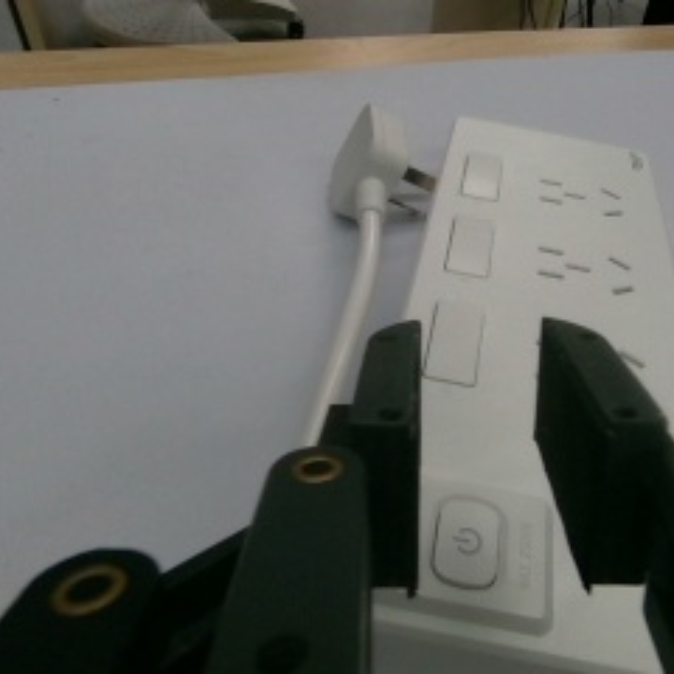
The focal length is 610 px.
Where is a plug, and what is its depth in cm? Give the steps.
Position in the image: (372, 167)
Opposite edges: (346, 214), (395, 116)
Span in pixels = √((395 - 346)² + (214 - 116)²) = 110 px
Physical span ≈ 4.2 cm
Depth = focal length × physical span / span in pixels = 610 × 4.2 / 110 = 23.3 cm
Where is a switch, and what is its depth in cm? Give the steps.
Position in the image: (470, 526)
Opposite edges: (467, 498), (467, 588)
Span in pixels = 588 - 498 = 90 px
Physical span ≈ 1.9 cm
Depth = focal length × physical span / span in pixels = 610 × 1.9 / 90 = 12.9 cm
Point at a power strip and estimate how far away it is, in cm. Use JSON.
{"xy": [543, 245], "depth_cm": 20.3}
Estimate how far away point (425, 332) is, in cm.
16.8
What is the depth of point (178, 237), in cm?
22.2
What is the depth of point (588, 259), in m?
0.20
